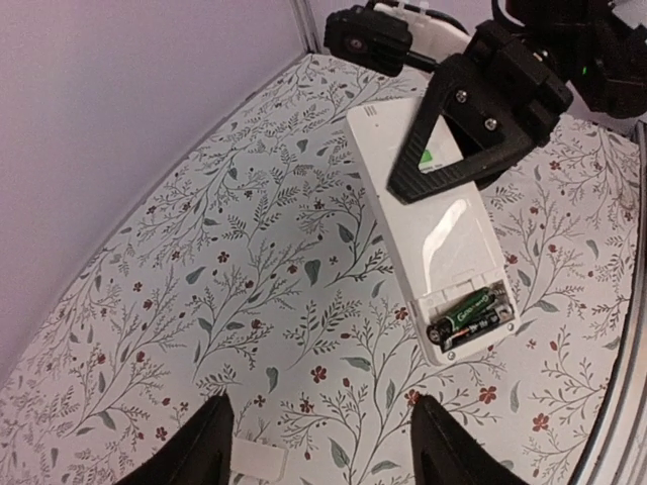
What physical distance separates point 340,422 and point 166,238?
0.358m

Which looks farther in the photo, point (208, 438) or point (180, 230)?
point (180, 230)

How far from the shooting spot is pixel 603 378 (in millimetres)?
249

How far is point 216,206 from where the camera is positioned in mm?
496

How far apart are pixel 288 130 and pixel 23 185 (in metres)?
0.442

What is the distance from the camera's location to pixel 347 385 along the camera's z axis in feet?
1.042

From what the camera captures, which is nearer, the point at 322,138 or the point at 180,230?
the point at 180,230

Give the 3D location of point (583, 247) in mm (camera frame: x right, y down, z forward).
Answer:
(316, 12, 332)

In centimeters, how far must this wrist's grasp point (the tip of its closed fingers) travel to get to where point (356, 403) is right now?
24.1

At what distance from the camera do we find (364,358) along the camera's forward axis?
1.081 feet

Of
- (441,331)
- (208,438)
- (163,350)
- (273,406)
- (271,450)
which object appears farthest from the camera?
(163,350)

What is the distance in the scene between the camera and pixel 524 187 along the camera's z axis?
39.7 cm

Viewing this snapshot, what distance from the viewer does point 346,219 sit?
43.1cm

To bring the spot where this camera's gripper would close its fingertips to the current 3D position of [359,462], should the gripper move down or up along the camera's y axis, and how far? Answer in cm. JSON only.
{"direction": "down", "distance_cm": 15.6}

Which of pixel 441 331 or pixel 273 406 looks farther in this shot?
pixel 273 406

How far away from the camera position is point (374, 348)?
33.3cm

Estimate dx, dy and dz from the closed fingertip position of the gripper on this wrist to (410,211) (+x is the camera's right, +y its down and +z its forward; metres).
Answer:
(0.042, -0.065, 0.065)

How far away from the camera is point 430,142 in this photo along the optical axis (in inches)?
6.61

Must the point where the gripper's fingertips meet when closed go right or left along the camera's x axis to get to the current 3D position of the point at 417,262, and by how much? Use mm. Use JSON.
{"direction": "right", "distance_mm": 43}

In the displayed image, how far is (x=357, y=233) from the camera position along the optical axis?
16.34 inches

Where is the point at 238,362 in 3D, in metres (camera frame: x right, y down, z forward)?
(-0.091, 0.137, 0.355)

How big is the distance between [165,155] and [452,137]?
0.553m

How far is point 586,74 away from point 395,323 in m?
0.290

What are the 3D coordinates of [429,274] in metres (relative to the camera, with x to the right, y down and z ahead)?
(0.049, 0.017, 0.151)

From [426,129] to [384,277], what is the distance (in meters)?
0.237

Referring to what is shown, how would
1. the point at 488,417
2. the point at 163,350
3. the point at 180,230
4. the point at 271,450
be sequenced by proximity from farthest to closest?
1. the point at 180,230
2. the point at 163,350
3. the point at 271,450
4. the point at 488,417

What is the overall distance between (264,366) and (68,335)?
0.342 m
